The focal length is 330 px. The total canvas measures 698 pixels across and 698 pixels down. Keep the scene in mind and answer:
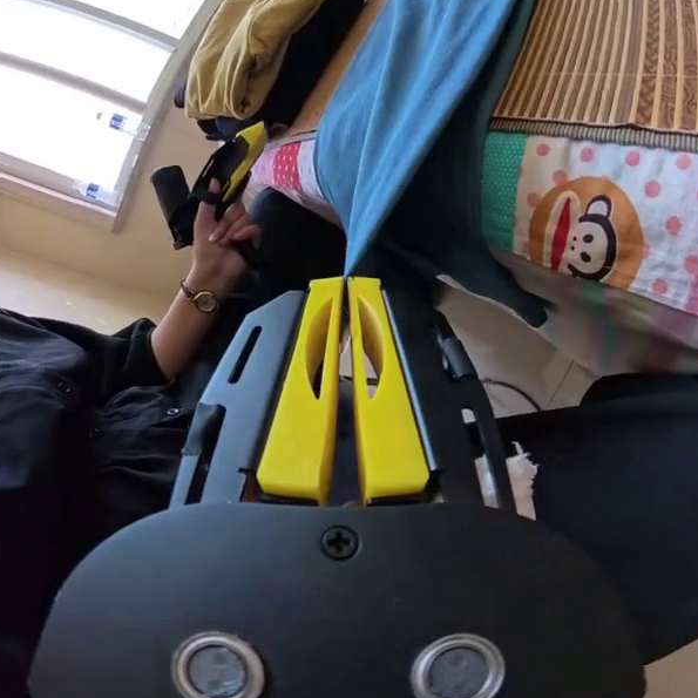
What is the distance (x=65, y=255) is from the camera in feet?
3.803

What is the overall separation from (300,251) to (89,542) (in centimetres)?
47.5

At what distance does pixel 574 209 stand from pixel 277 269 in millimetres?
415

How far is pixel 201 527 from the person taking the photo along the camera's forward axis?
0.050 meters

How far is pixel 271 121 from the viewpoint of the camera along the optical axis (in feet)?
1.487

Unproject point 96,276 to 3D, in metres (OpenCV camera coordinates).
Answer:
(-1.218, -0.302, 1.279)

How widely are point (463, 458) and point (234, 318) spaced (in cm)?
42.9

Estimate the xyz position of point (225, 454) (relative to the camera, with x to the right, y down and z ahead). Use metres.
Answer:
(-0.026, 0.023, 0.067)

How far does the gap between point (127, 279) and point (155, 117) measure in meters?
0.785

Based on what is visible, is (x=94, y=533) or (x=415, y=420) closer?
(x=415, y=420)

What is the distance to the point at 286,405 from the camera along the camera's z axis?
0.076 metres

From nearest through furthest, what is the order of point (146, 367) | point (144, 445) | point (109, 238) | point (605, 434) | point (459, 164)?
point (605, 434) → point (459, 164) → point (144, 445) → point (146, 367) → point (109, 238)

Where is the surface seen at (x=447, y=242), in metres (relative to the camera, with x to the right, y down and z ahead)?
(0.078, -0.082, 0.243)

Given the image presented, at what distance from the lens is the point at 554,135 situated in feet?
0.475

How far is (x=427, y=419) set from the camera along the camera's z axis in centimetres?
7.4

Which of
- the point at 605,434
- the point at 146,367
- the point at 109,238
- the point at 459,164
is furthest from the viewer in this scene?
the point at 109,238

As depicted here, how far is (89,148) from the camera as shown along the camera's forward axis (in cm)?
105.4

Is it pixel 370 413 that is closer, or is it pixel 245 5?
pixel 370 413

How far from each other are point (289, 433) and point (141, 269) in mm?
1684

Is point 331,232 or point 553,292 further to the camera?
point 331,232

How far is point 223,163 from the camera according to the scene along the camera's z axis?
11.92 inches

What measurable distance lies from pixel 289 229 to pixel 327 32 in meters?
0.356

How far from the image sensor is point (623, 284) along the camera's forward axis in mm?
138
